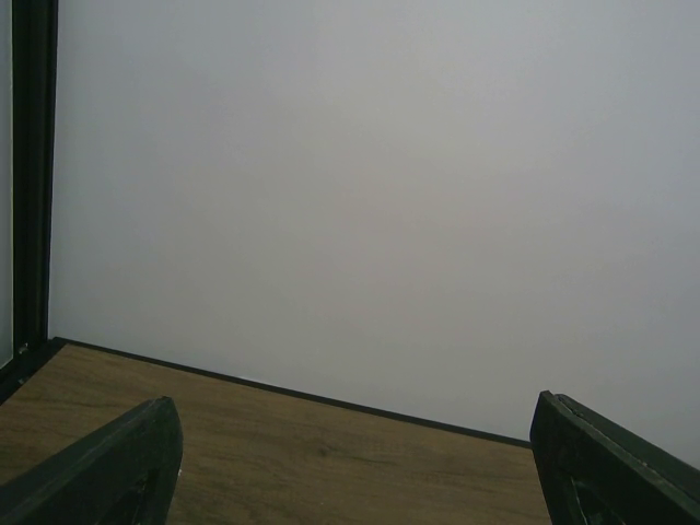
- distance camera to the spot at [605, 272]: 61.7 centimetres
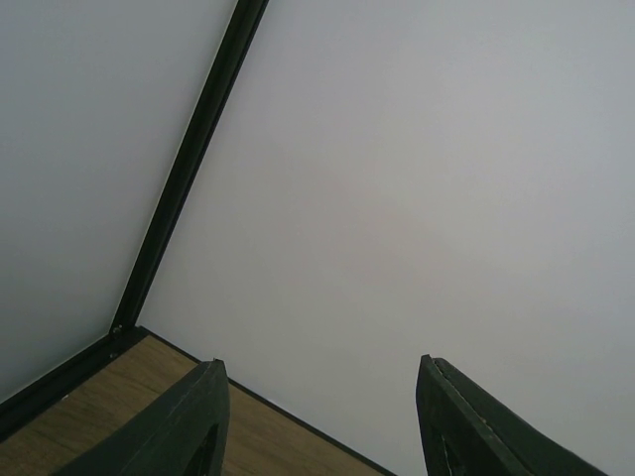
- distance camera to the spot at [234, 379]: 69.5 centimetres
